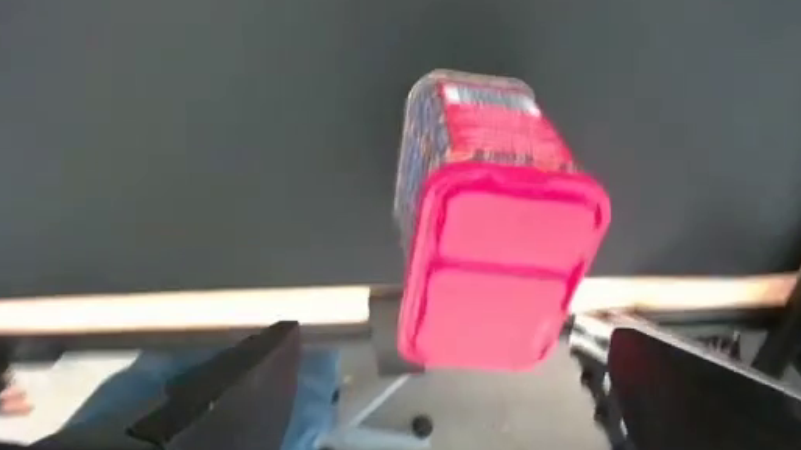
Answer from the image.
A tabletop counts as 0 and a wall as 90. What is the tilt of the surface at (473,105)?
89°
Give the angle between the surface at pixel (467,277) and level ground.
2°
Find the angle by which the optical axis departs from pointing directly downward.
32°
